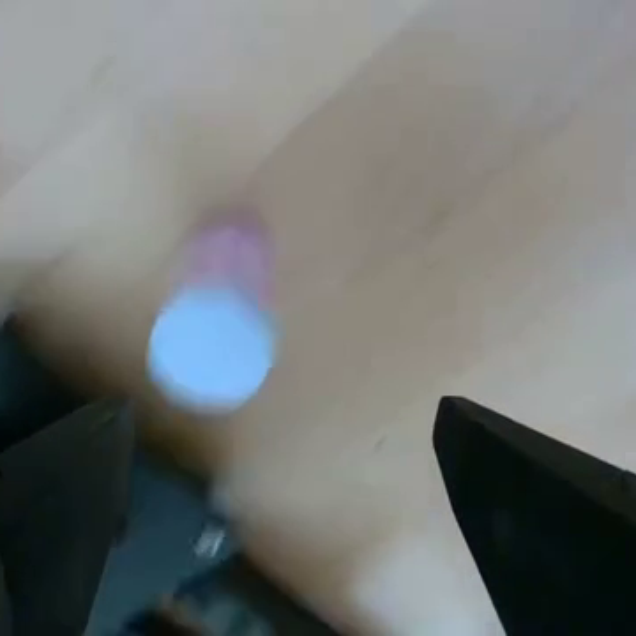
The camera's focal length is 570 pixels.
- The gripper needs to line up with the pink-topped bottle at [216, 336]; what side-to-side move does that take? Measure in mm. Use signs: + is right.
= -14
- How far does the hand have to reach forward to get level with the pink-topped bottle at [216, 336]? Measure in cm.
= 1.8
